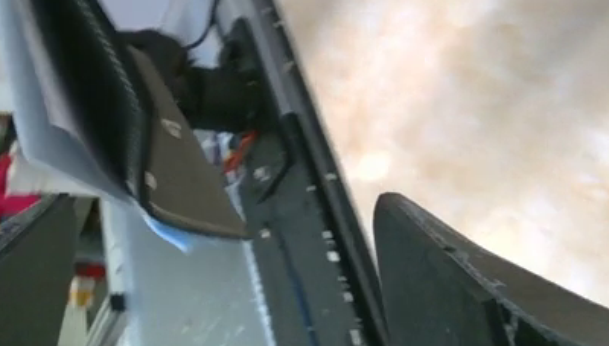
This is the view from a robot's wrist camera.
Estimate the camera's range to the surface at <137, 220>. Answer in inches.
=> 37.3
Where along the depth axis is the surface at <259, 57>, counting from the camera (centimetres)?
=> 63.6
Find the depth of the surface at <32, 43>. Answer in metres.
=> 0.145
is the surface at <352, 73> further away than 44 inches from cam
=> No.
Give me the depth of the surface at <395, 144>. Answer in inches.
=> 18.3
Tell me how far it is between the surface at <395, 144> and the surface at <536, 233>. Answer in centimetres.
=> 13.1
